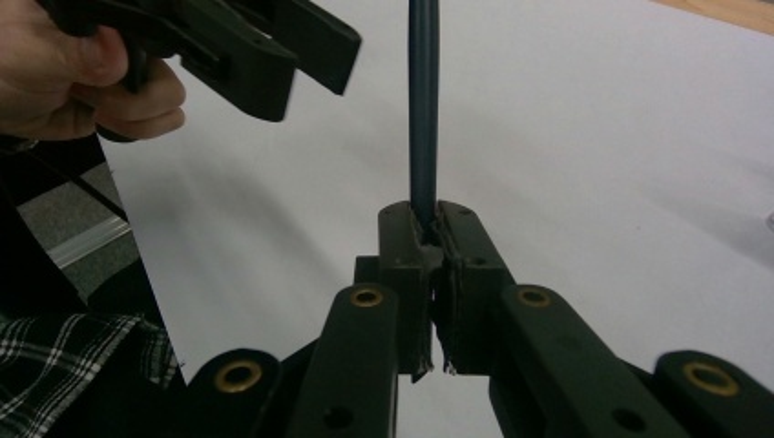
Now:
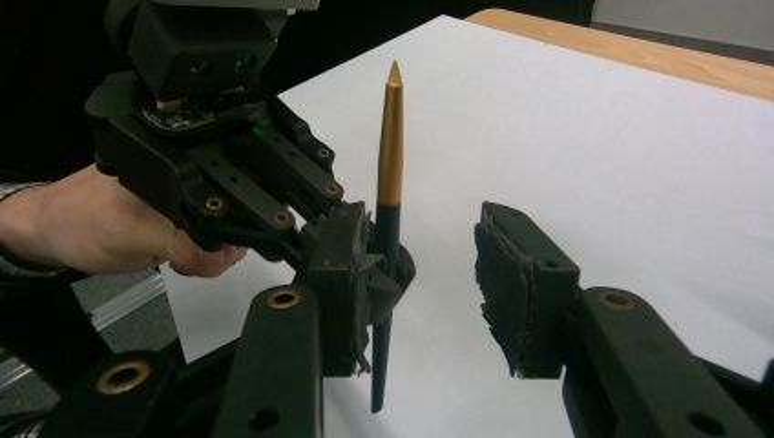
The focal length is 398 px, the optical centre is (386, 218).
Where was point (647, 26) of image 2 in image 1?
out of view
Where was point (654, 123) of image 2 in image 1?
[631, 45]
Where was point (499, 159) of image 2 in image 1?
[474, 77]
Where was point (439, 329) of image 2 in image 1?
hidden
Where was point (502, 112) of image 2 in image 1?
[480, 32]
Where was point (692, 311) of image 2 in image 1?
[655, 216]
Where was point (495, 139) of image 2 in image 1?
[471, 58]
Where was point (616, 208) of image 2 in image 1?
[588, 124]
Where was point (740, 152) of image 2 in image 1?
[711, 73]
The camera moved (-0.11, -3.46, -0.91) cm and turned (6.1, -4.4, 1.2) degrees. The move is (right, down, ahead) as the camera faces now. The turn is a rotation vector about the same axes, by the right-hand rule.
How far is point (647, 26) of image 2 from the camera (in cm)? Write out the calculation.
Same point in image 1: out of view, so can't triangulate
Estimated depth ≈ 154.8 cm
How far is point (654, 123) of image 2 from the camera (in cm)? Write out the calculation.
Same point in image 1: (631, 45)
Lens distortion: small
Corrected for the turn = (631, 45) rotated by (-6.1, 4.4, -1.2) degrees = (661, 81)
Parallax in y = 81 − 123 = -42 px
Pixels from centre = 81 − 218 = -137 px
Depth = (focal length × move down − pixels from centre × move ahead) / parallax = (398 × (-3.46) − (-137) × (-0.91)) / (-42) = (-1377.08 − 124.67) / (-42) = -1501.75 / (-42) = 35.8 cm
